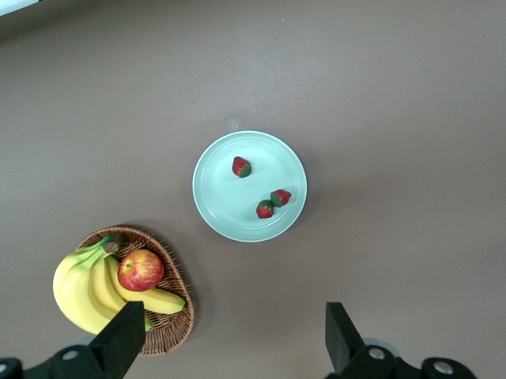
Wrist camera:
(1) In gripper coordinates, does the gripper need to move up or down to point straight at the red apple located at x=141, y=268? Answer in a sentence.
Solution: In the end effector's frame, pointing straight at the red apple located at x=141, y=268 requires the gripper to move down.
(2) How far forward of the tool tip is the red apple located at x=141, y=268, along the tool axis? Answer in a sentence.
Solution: Measured along the approach axis, the fingertips are short of the red apple located at x=141, y=268 by 35.6 centimeters.
